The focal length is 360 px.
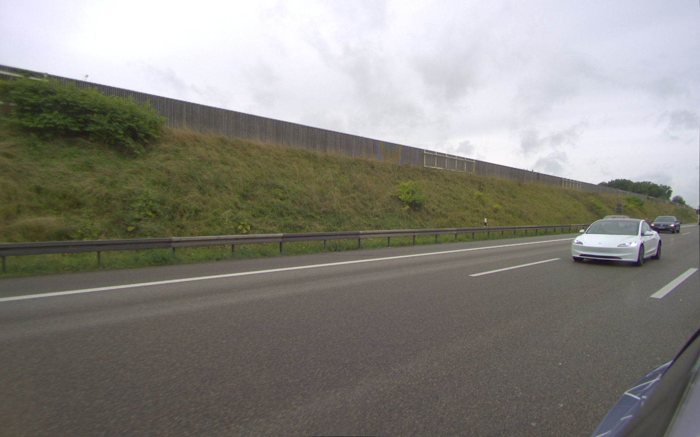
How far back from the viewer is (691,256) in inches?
529

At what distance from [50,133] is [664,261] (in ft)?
80.2

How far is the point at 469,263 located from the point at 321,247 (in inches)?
273

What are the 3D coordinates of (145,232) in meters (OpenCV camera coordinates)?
(-7.52, 0.66, 13.61)

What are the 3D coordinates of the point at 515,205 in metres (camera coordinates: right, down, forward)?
(18.66, -0.97, 39.66)

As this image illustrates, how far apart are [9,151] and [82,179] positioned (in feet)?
9.03

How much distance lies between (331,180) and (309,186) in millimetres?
2991

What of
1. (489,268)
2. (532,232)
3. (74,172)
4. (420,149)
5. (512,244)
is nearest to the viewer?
(489,268)

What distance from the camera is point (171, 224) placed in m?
15.3

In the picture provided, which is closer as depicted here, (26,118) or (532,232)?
(26,118)

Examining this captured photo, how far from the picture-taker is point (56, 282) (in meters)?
7.82

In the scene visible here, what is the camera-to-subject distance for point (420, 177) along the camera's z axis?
114 feet

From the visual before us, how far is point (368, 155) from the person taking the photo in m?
34.0

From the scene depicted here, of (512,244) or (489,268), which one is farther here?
(512,244)

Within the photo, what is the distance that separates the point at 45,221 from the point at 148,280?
7.05m

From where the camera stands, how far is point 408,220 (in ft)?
82.5

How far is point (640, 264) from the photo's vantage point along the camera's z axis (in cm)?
1103

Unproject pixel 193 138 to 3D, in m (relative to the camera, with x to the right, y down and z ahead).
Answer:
(-9.19, -4.43, 21.92)

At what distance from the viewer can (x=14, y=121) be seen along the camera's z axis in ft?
51.1

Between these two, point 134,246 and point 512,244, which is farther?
point 512,244

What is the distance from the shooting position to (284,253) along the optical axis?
14.5 metres

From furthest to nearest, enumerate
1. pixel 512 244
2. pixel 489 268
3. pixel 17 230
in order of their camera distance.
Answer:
pixel 512 244, pixel 17 230, pixel 489 268

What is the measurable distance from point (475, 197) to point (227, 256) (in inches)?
1151
